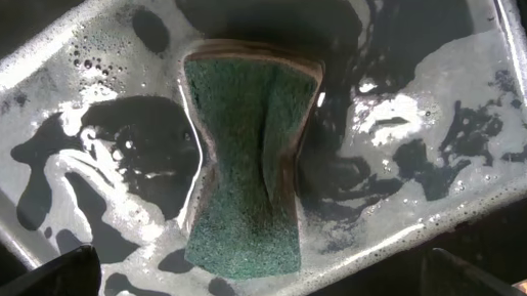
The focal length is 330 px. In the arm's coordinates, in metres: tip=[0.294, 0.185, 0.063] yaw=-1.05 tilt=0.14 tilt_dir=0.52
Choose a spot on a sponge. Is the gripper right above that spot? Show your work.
Sponge: pixel (244, 156)
Spot straight below the gripper: (258, 204)
Gap right in the image ~ -0.006 m
Gap up in the image ~ 0.020 m
Image right, in the arm's axes = (cos(yaw), sin(yaw)) = (cos(-1.05), sin(-1.05)) = (0.498, -0.867)
Image up, in the arm's axes = (-sin(yaw), cos(yaw)) = (0.867, 0.498)
Move = gap right * image right + gap up * image up = -0.006 * (0.498, -0.867) + 0.020 * (0.867, 0.498) = (0.014, 0.015) m
Target = tip + move = (0.294, 0.185) + (0.014, 0.015) = (0.308, 0.200) m
Distance to move = sqrt(0.014**2 + 0.015**2) = 0.021 m
Lined up (within 0.02 m)? 0.021 >= 0.02, so no
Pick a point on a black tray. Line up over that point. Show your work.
Black tray: pixel (465, 115)
Spot straight below the gripper: (258, 204)
Gap right in the image ~ 0.090 m
Gap up in the image ~ 0.031 m
Image right, in the arm's axes = (cos(yaw), sin(yaw)) = (cos(-1.05), sin(-1.05)) = (0.498, -0.867)
Image up, in the arm's axes = (-sin(yaw), cos(yaw)) = (0.867, 0.498)
Move = gap right * image right + gap up * image up = 0.090 * (0.498, -0.867) + 0.031 * (0.867, 0.498) = (0.072, -0.063) m
Target = tip + move = (0.294, 0.185) + (0.072, -0.063) = (0.366, 0.122) m
Distance to move = sqrt(0.072**2 + (-0.063)**2) = 0.096 m
Lined up to begin with (within 0.02 m)? 0.096 >= 0.02, so no
